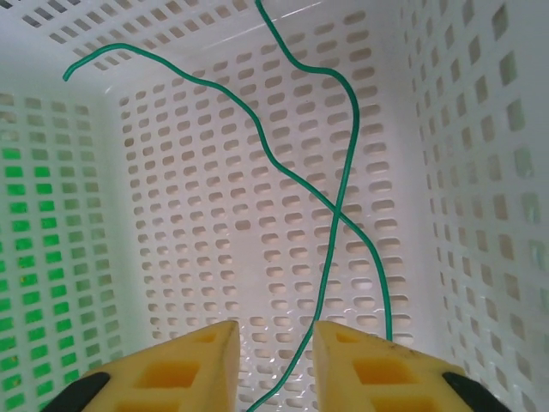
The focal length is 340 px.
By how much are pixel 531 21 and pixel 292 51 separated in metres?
0.13

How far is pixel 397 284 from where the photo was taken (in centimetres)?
16.5

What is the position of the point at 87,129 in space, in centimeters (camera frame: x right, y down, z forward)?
(-12.2, -5.2, 21.8)

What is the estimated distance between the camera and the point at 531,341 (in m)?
0.08

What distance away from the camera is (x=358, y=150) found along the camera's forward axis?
0.555 ft

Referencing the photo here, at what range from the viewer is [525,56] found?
0.221 feet

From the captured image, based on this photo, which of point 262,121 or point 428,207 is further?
point 262,121

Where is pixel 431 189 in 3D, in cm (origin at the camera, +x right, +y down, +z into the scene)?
(6.5, -0.8, 13.9)

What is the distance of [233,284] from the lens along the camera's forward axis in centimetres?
20.3

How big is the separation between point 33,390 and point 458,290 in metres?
0.22

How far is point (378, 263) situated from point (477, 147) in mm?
85

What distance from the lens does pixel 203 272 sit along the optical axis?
0.21 meters

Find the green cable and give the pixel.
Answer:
(337, 210)

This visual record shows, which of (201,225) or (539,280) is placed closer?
(539,280)

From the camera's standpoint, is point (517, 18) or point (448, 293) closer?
point (517, 18)

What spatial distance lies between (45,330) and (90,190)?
3.41 inches

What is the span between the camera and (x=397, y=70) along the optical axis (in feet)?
0.50

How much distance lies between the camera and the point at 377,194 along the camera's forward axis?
0.17 metres
